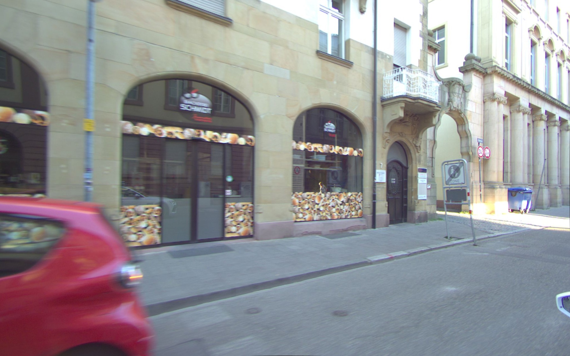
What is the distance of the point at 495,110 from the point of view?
15626mm

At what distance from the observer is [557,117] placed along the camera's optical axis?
22716 mm

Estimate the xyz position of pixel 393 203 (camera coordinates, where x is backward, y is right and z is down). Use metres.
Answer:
(-11.04, 4.03, 0.85)

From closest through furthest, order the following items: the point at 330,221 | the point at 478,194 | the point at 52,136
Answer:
1. the point at 52,136
2. the point at 330,221
3. the point at 478,194

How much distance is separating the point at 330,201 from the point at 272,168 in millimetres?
2451

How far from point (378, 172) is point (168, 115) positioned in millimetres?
7788

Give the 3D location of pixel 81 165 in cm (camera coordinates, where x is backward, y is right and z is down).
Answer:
(-524, -370, -25)

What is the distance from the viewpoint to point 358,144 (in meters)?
9.98

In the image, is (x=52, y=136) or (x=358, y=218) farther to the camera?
(x=358, y=218)

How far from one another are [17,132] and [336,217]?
10.5 m

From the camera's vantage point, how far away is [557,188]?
74.5ft

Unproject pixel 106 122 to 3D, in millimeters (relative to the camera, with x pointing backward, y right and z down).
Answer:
(-5476, -3394, -1029)

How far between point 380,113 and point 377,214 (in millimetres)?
3353

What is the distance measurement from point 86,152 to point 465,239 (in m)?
9.48

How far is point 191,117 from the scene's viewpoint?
6641mm

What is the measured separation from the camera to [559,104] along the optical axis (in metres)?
21.3

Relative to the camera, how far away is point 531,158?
63.9 feet

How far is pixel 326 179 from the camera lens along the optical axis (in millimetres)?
12490

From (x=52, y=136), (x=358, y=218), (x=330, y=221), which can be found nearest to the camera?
(x=52, y=136)

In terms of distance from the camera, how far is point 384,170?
35.2ft

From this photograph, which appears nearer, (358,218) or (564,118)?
(358,218)

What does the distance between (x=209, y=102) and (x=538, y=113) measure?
22.3 metres

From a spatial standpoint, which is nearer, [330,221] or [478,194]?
[330,221]
